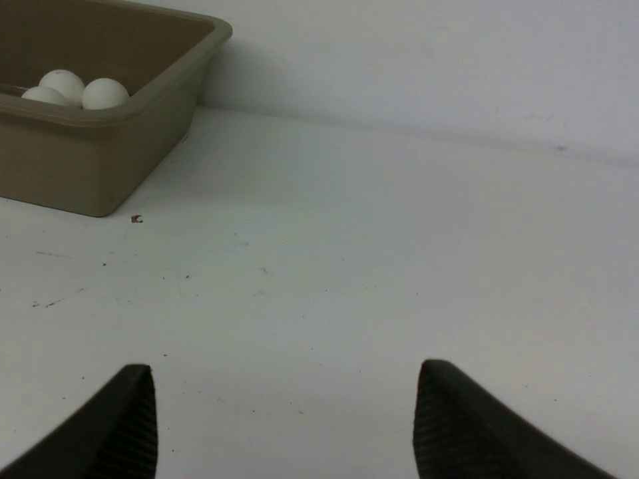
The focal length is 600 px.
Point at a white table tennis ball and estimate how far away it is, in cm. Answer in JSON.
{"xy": [106, 94], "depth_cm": 51.4}
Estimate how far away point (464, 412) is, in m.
0.094
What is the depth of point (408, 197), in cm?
48.4
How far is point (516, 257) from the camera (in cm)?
42.7
